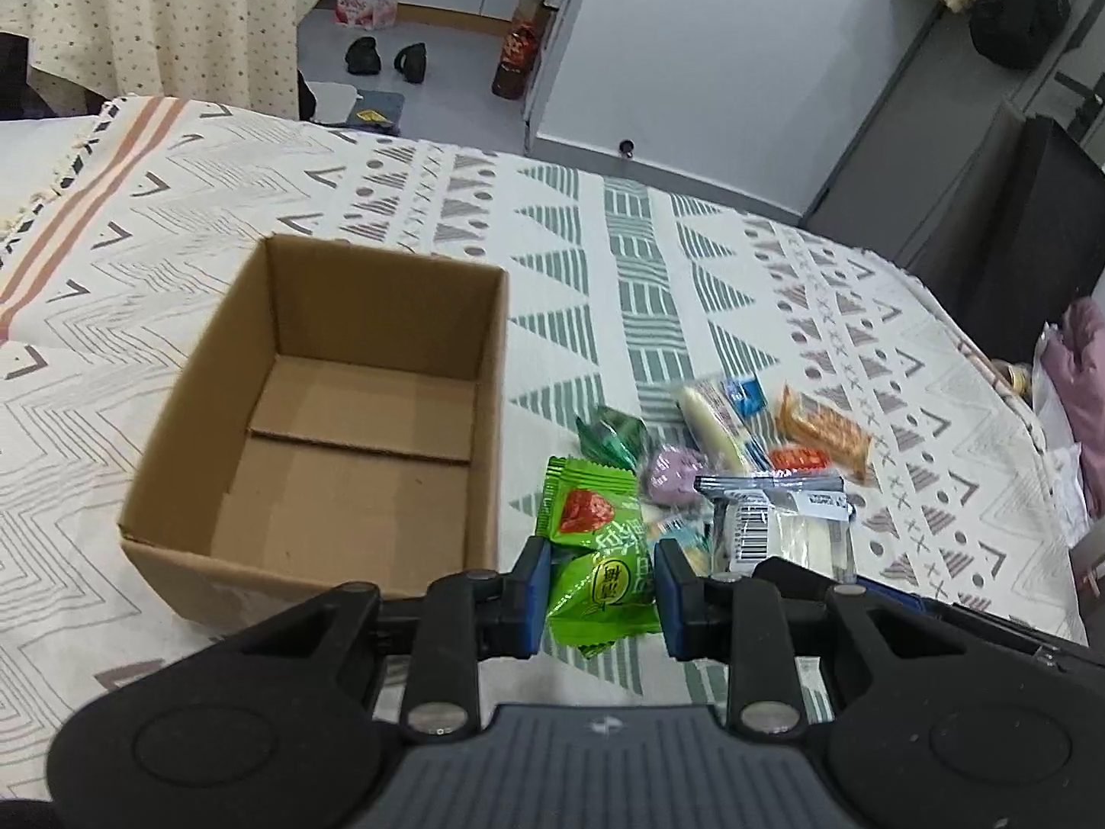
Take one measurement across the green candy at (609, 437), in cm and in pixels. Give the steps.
Physical span ≈ 5.2 cm
Edges: (574, 424), (649, 452)
Span in pixels = √((649 − 574)² + (452 − 424)²) = 80 px
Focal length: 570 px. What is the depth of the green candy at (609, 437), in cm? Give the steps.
Distance = focal length × physical span ÷ span in pixels = 570 × 5.2 ÷ 80 = 37.0 cm
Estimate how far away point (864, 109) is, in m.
1.39
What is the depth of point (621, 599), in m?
0.14
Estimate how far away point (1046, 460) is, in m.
0.50
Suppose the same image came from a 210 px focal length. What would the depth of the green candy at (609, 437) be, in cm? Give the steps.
Distance = focal length × physical span ÷ span in pixels = 210 × 5.2 ÷ 80 = 13.7 cm
